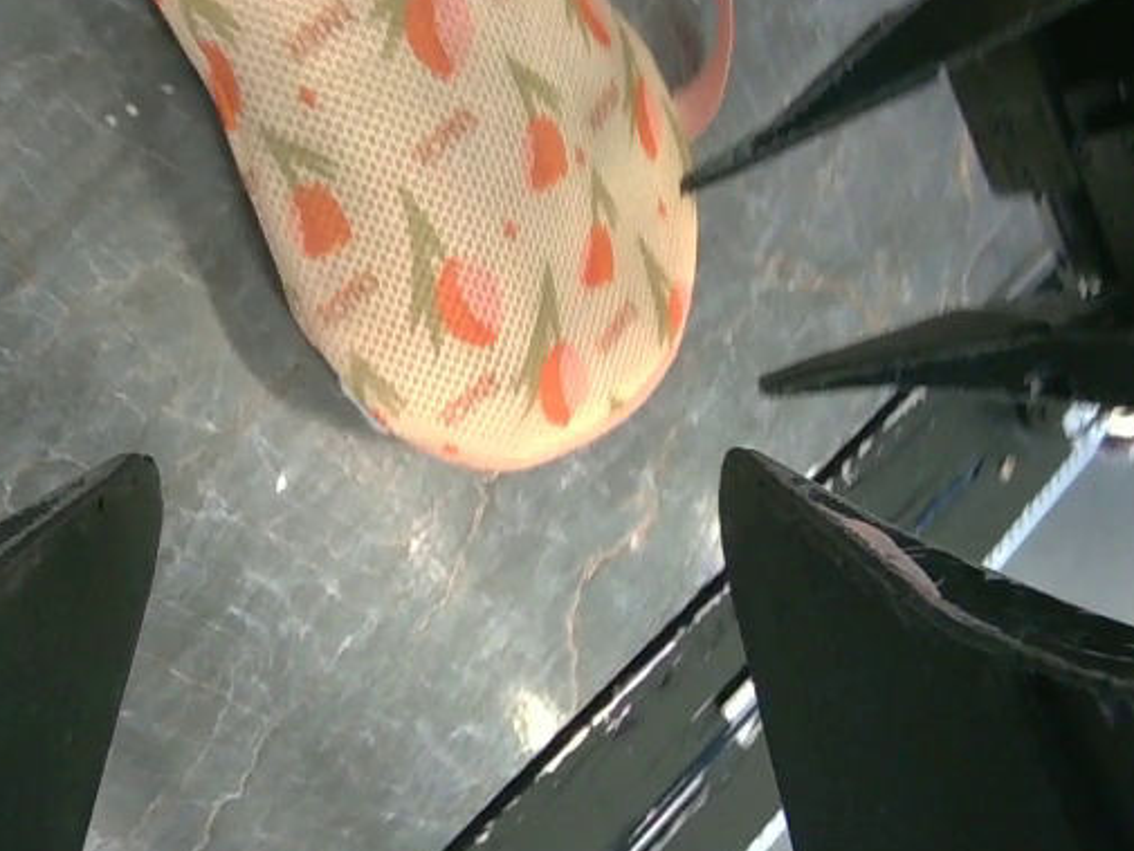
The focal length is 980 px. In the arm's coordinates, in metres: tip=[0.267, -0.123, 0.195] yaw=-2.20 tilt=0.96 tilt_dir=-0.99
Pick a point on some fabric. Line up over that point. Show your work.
Fabric: at (454, 120)
Spot straight below the gripper: (178, 400)
Offset right in the image ≈ 0.069 m
Offset up in the image ≈ 0.085 m
Image right, in the arm's axes = (cos(yaw), sin(yaw)) = (cos(-2.20), sin(-2.20)) = (-0.589, -0.808)
Image up, in the arm's axes = (-sin(yaw), cos(yaw)) = (0.808, -0.589)
Move = offset right · image right + offset up · image up = 0.069 · (-0.589, -0.808) + 0.085 · (0.808, -0.589) = (0.028, -0.106) m
Target = tip + move = (0.267, -0.123) + (0.028, -0.106) = (0.295, -0.229) m
Length of the move = √(0.028² + (-0.106)²) = 0.110 m
Lined up before moving (within 0.02 m)? 0.110 ≥ 0.02, so no
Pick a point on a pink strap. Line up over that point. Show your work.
Pink strap: at (699, 97)
Spot straight below the gripper: (178, 400)
Offset right in the image ≈ 0.223 m
Offset up in the image ≈ 0.122 m
Image right, in the arm's axes = (cos(yaw), sin(yaw)) = (cos(-2.20), sin(-2.20)) = (-0.589, -0.808)
Image up, in the arm's axes = (-sin(yaw), cos(yaw)) = (0.808, -0.589)
Move = offset right · image right + offset up · image up = 0.223 · (-0.589, -0.808) + 0.122 · (0.808, -0.589) = (-0.033, -0.252) m
Target = tip + move = (0.267, -0.123) + (-0.033, -0.252) = (0.234, -0.375) m
Length of the move = √((-0.033)² + (-0.252)²) = 0.254 m
Lined up before moving (within 0.02 m)? 0.254 ≥ 0.02, so no
